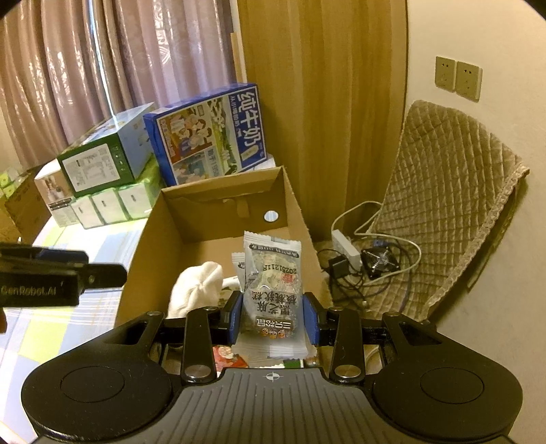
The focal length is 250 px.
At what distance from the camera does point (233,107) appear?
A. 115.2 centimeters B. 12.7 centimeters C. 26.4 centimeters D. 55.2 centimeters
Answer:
D
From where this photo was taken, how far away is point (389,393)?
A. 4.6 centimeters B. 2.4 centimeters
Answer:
A
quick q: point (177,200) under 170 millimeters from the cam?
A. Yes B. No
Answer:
B
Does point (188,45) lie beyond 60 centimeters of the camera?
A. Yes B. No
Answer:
A
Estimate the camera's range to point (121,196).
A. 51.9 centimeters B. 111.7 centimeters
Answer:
A
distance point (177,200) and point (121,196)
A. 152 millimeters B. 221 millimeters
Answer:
B
